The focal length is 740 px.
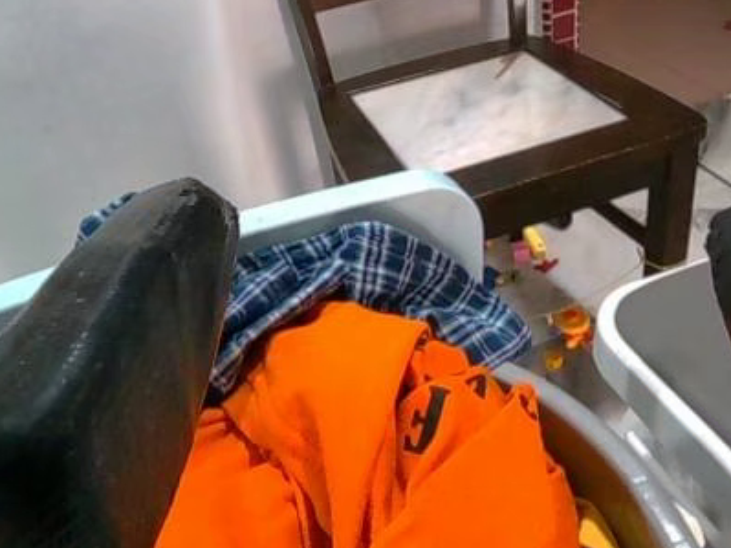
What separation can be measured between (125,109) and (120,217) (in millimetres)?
1066

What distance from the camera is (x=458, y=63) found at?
1.028 m

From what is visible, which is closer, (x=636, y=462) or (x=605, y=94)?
(x=636, y=462)

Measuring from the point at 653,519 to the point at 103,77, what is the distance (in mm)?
962

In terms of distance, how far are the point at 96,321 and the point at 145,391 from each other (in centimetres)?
1.0

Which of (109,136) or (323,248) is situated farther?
(109,136)

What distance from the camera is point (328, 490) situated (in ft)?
0.832

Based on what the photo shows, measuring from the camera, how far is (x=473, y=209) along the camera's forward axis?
1.423 feet

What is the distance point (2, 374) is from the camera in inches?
2.50

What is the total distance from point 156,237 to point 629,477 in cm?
29.1

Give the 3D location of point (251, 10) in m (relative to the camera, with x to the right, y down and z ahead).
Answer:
(-0.165, -0.384, 1.050)

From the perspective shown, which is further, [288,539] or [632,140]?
[632,140]

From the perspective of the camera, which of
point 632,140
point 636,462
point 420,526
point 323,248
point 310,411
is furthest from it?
point 632,140

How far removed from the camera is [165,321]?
0.078 metres

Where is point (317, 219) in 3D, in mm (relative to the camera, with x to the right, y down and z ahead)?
(-26, -31, 413)

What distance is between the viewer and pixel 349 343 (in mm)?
308

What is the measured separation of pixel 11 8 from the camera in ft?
3.147

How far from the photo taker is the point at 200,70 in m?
1.077

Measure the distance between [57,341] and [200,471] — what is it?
0.244 m

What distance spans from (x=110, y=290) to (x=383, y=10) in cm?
110.3

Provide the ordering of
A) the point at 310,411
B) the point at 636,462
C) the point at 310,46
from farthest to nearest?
1. the point at 310,46
2. the point at 636,462
3. the point at 310,411

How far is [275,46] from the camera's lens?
3.575ft

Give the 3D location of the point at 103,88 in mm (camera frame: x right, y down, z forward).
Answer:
(-372, -265, 1050)
